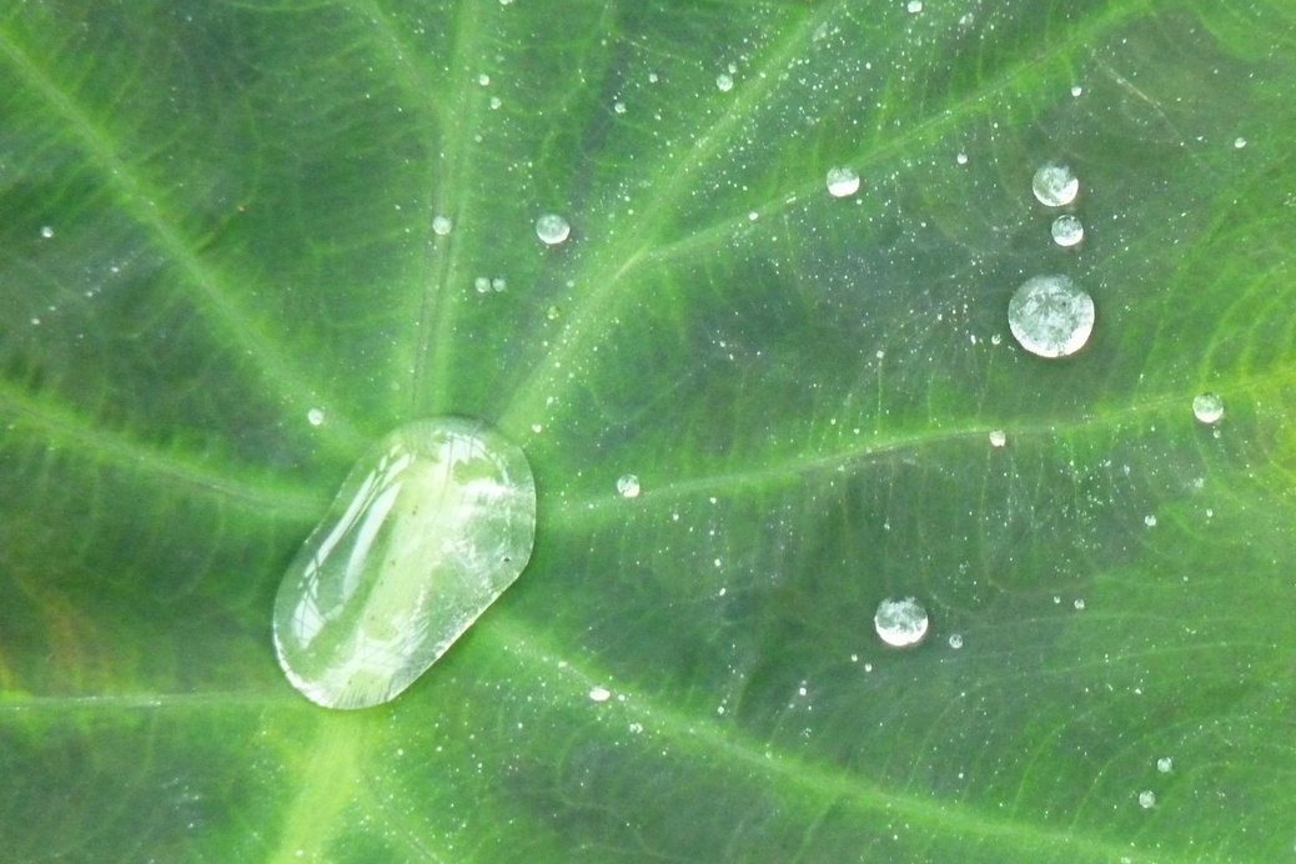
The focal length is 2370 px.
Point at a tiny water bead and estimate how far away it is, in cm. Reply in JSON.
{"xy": [403, 562], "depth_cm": 18.1}
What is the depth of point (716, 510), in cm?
18.3
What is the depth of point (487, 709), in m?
0.184
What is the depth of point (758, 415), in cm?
18.3
